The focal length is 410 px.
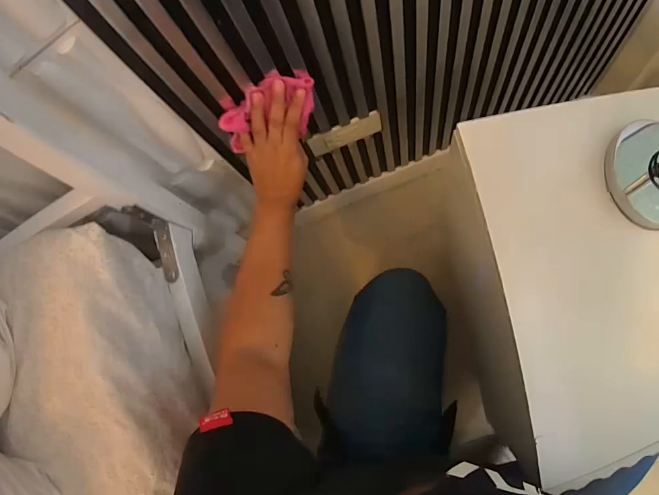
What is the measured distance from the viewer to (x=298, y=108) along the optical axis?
46.8cm

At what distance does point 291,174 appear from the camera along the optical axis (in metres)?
0.50

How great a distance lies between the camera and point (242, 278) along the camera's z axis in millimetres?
464

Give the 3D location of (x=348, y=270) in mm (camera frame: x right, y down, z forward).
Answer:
(40, 49, 893)

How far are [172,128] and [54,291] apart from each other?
233mm

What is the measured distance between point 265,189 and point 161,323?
20.3 cm

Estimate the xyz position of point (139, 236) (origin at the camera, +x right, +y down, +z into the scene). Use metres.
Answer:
(-0.326, -0.015, 0.656)

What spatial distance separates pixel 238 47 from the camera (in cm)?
37.0

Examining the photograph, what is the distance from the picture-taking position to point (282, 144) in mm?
484

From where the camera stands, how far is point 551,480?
1.030 ft

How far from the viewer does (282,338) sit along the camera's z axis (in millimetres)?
418

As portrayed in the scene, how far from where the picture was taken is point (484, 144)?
1.210 feet

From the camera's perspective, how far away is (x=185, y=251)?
512mm

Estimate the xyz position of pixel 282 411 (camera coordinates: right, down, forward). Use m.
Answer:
(-0.040, 0.133, 0.316)

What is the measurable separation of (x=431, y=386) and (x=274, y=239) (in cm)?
31.7

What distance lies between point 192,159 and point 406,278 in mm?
373
